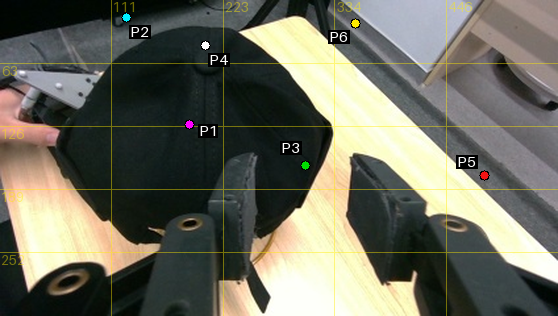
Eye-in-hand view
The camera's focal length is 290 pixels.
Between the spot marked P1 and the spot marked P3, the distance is 0.094 m.
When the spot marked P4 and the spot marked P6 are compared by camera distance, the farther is the spot marked P6.
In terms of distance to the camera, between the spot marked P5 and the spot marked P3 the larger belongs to the spot marked P5.
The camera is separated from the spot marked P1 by 0.158 m.
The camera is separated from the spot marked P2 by 1.471 m.
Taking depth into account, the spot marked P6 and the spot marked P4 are 1.732 m apart.
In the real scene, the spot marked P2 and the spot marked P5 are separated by 1.894 m, point to point.
